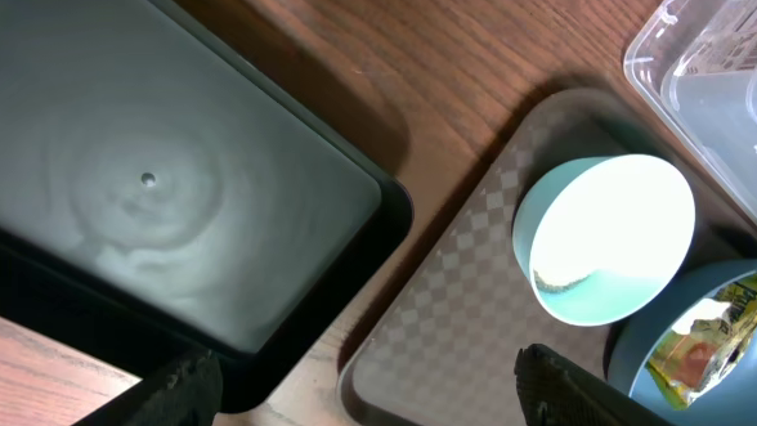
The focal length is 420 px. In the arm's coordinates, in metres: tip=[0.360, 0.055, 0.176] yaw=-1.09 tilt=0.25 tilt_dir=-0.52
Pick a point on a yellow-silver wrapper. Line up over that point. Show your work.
Yellow-silver wrapper: at (698, 354)
Going straight down, the gripper lands at: (303, 182)
Error right in the image ≈ 0.296 m
Error up in the image ≈ -0.135 m
Image right, in the arm's axes = (cos(yaw), sin(yaw)) = (cos(-1.09), sin(-1.09)) = (0.462, -0.887)
Image up, in the arm's axes = (-sin(yaw), cos(yaw)) = (0.887, 0.462)
Move = error right · image right + error up · image up = 0.296 · (0.462, -0.887) + (-0.135) · (0.887, 0.462) = (0.017, -0.325) m
Target = tip + move = (0.360, 0.055) + (0.017, -0.325) = (0.377, -0.270) m
Distance to move = √(0.017² + (-0.325)²) = 0.325 m
Lined up already (within 0.02 m)? 0.325 ≥ 0.02, so no
